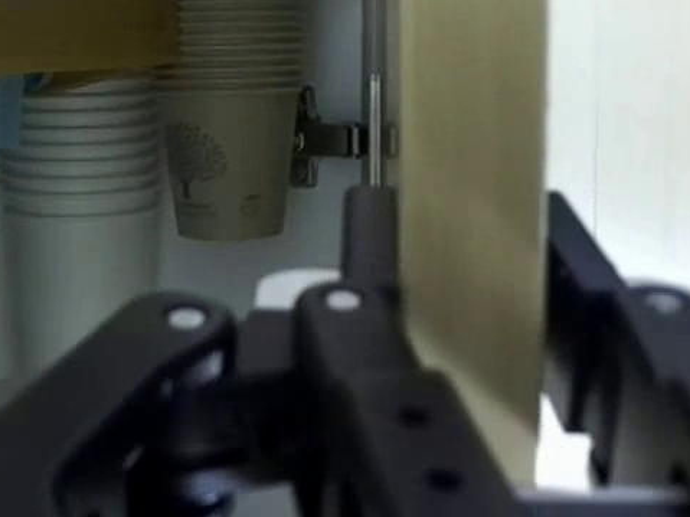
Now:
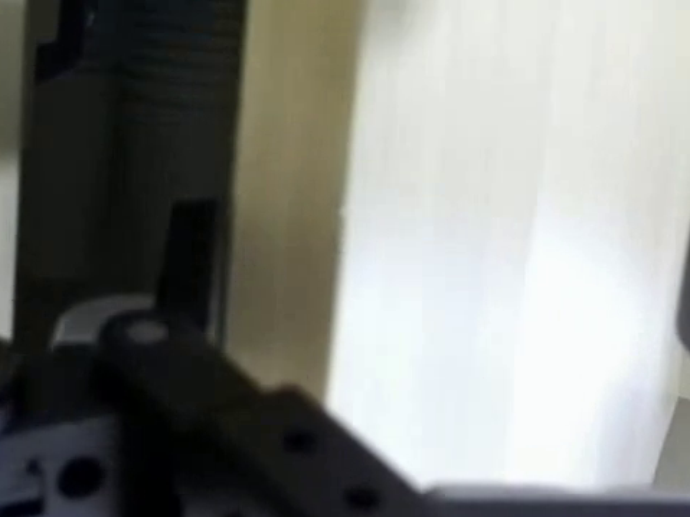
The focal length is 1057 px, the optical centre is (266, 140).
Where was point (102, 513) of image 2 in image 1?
on the gripper
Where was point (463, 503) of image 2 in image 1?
on the gripper
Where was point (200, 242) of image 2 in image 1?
on the gripper
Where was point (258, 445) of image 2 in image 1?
on the gripper
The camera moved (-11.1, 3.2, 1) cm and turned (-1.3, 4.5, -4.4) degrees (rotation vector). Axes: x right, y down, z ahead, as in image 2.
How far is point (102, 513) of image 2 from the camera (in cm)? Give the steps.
Match in image 1: it moves with the camera, so can't triangulate
Depth ≈ 11.7 cm
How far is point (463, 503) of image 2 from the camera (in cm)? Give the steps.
Match in image 1: it moves with the camera, so can't triangulate
Depth ≈ 9.7 cm
